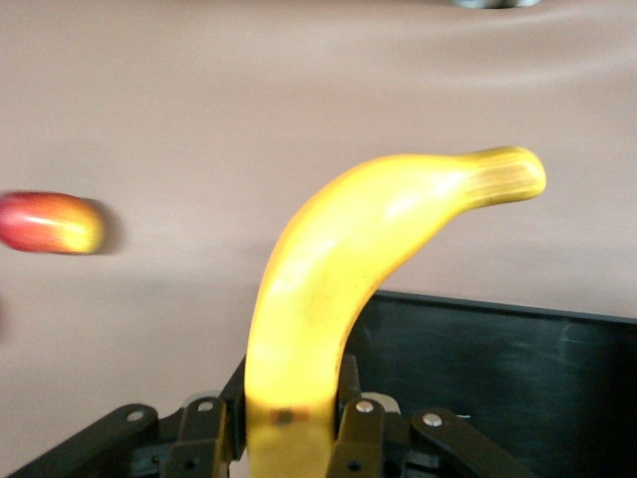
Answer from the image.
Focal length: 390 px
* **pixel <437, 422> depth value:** 11cm
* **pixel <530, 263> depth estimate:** 37cm
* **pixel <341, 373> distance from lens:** 14cm
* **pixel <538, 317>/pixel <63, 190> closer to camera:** pixel <538, 317>
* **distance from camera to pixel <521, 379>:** 36cm
